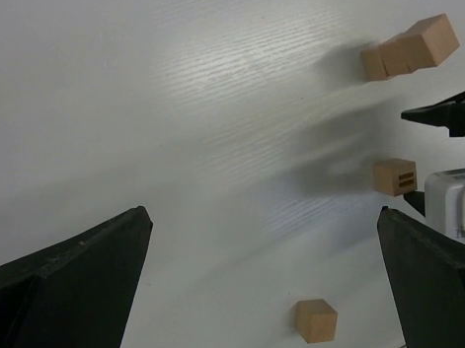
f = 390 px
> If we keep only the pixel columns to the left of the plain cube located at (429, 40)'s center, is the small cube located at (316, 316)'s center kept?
Yes.
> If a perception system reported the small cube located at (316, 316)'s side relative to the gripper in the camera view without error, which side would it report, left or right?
Right.
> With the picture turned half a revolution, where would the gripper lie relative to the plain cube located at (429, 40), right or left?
Right.
